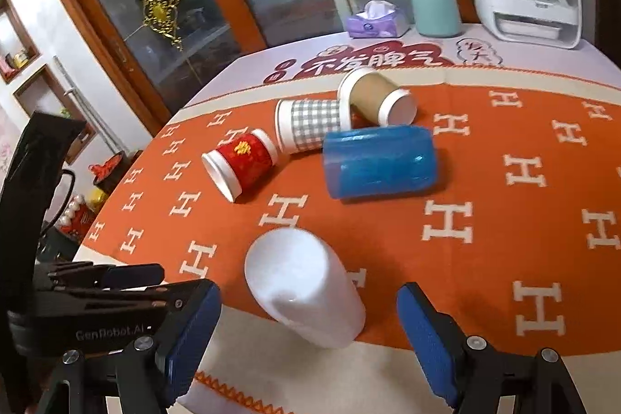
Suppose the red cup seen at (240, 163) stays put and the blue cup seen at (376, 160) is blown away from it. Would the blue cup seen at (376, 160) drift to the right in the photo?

yes

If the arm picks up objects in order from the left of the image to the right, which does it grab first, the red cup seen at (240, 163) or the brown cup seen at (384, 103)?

the red cup

